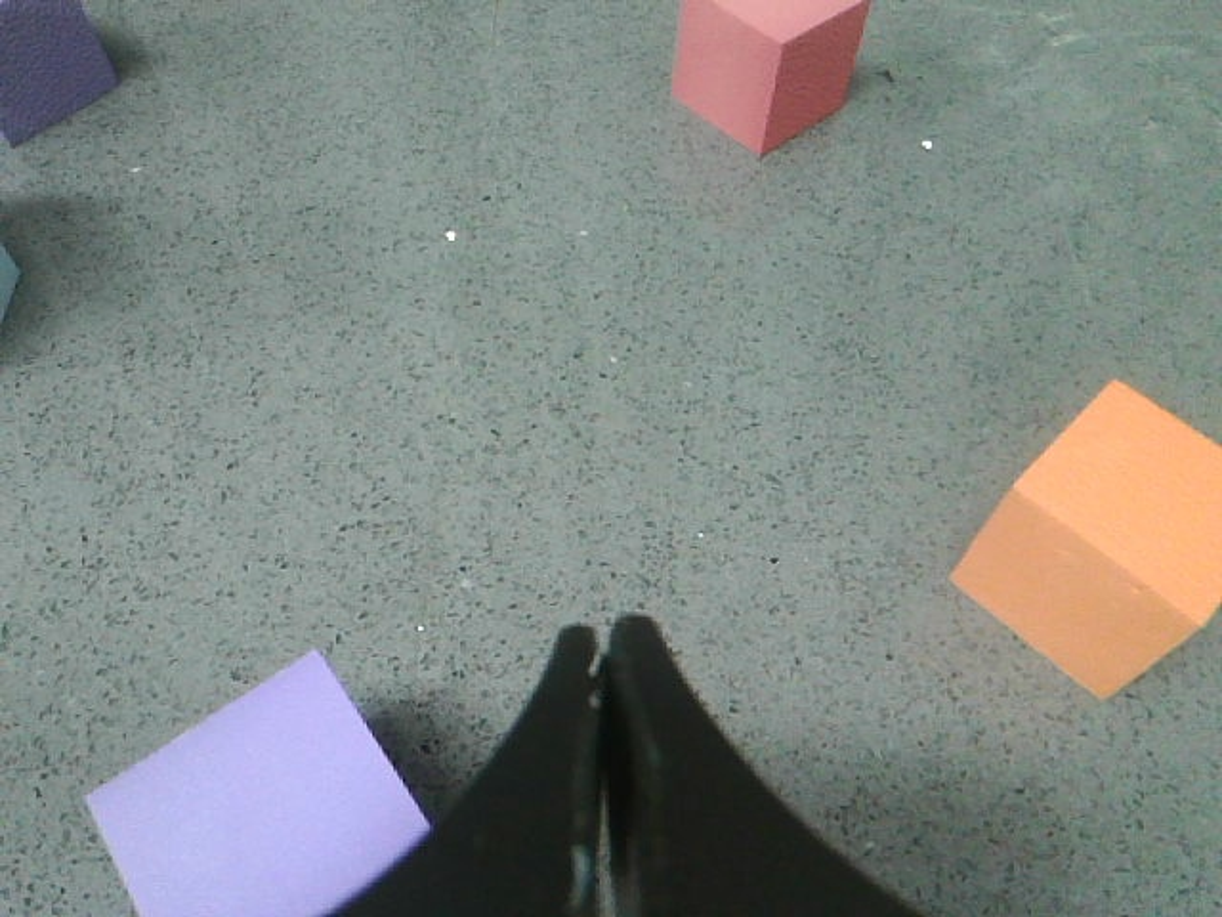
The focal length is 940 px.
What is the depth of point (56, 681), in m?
0.298
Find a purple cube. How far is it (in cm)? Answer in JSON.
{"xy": [58, 67], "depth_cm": 43.6}
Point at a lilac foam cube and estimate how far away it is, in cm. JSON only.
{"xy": [273, 810], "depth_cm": 22.2}
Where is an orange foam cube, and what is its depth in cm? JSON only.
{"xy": [1096, 558], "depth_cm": 26.7}
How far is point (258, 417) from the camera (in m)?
0.356
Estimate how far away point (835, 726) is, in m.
0.297
